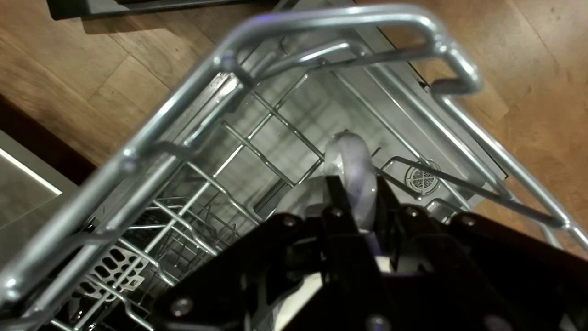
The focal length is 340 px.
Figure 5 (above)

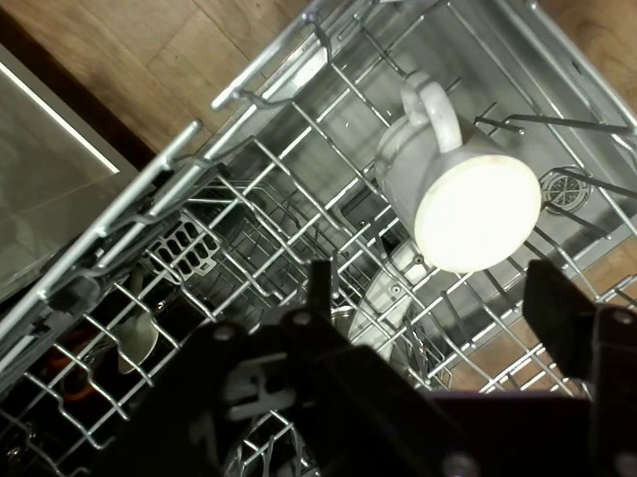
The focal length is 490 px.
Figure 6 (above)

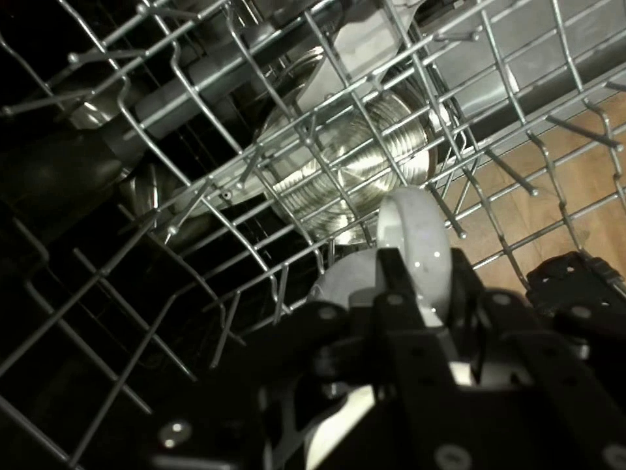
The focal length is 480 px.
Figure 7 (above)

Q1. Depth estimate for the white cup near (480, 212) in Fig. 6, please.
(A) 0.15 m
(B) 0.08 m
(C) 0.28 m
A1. (C)

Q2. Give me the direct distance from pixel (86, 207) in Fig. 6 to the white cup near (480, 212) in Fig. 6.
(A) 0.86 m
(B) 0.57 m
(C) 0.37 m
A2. (B)

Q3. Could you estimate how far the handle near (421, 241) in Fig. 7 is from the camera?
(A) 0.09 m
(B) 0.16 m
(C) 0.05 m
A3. (B)

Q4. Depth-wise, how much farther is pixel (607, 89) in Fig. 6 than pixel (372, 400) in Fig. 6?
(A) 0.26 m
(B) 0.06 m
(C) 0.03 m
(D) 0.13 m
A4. (D)

